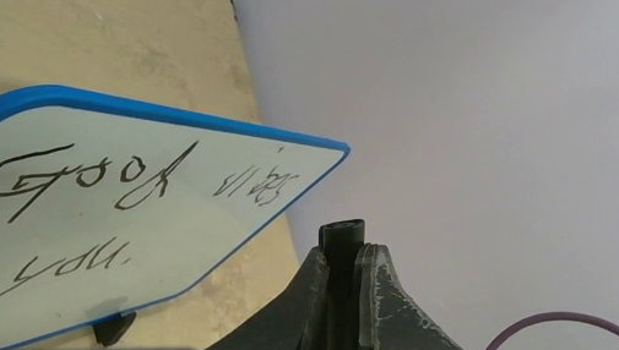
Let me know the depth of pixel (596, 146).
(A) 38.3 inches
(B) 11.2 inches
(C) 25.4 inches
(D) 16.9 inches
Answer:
C
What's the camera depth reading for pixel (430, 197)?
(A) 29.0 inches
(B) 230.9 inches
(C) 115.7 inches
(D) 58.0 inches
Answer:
A
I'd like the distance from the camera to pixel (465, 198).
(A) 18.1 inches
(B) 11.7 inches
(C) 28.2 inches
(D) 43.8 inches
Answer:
C
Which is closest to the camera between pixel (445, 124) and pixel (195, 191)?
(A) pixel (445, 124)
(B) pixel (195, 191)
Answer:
B
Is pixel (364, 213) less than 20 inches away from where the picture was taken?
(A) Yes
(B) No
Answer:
B
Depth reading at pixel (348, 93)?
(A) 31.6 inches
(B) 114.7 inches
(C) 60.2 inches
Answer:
A
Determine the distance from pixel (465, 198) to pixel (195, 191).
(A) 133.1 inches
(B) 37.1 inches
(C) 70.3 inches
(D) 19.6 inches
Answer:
D
